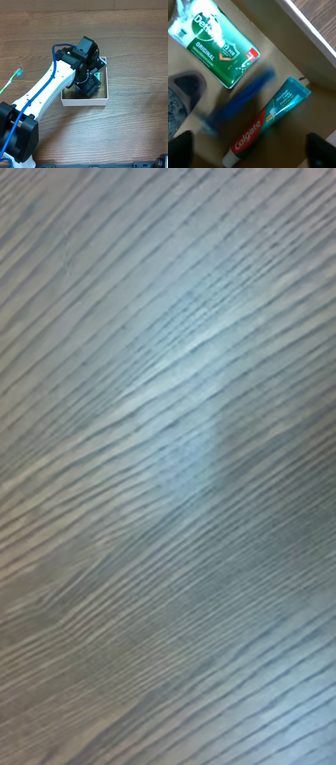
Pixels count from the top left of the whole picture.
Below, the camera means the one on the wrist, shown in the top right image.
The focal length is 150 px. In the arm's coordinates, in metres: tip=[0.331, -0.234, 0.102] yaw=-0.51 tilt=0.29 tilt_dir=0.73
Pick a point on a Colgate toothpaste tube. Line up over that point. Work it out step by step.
Colgate toothpaste tube: pixel (269, 122)
Where the gripper would land: (242, 94)
Offset right in the image: about 0.034 m
Offset up in the image: about -0.032 m
Image right, in the arm's axes = (cos(yaw), sin(yaw)) = (cos(-0.51), sin(-0.51)) = (0.873, -0.488)
Image up, in the arm's axes = (-sin(yaw), cos(yaw)) = (0.488, 0.873)
Move = offset right * image right + offset up * image up = 0.034 * (0.873, -0.488) + (-0.032) * (0.488, 0.873) = (0.014, -0.045) m
Target = tip + move = (0.331, -0.234) + (0.014, -0.045) = (0.345, -0.279) m
Distance to move = sqrt(0.014^2 + (-0.045)^2) = 0.047 m
Lined up to begin with (within 0.02 m)? 0.047 >= 0.02, so no
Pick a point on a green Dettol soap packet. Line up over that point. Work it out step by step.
Green Dettol soap packet: pixel (215, 44)
Where the gripper would land: (242, 94)
Offset right in the image: about -0.028 m
Offset up in the image: about 0.063 m
Image right, in the arm's axes = (cos(yaw), sin(yaw)) = (cos(-0.51), sin(-0.51)) = (0.873, -0.488)
Image up, in the arm's axes = (-sin(yaw), cos(yaw)) = (0.488, 0.873)
Move = offset right * image right + offset up * image up = -0.028 * (0.873, -0.488) + 0.063 * (0.488, 0.873) = (0.006, 0.069) m
Target = tip + move = (0.331, -0.234) + (0.006, 0.069) = (0.337, -0.165) m
Distance to move = sqrt(0.006^2 + 0.069^2) = 0.069 m
Lined up to begin with (within 0.02 m)? 0.069 >= 0.02, so no
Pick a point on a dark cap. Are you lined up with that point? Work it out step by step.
Dark cap: pixel (189, 86)
Where the gripper would land: (242, 94)
Offset right in the image: about -0.052 m
Offset up in the image: about 0.023 m
Image right, in the arm's axes = (cos(yaw), sin(yaw)) = (cos(-0.51), sin(-0.51)) = (0.873, -0.488)
Image up, in the arm's axes = (-sin(yaw), cos(yaw)) = (0.488, 0.873)
Move = offset right * image right + offset up * image up = -0.052 * (0.873, -0.488) + 0.023 * (0.488, 0.873) = (-0.034, 0.045) m
Target = tip + move = (0.331, -0.234) + (-0.034, 0.045) = (0.297, -0.189) m
Distance to move = sqrt((-0.034)^2 + 0.045^2) = 0.056 m
Lined up (within 0.02 m)? 0.056 >= 0.02, so no
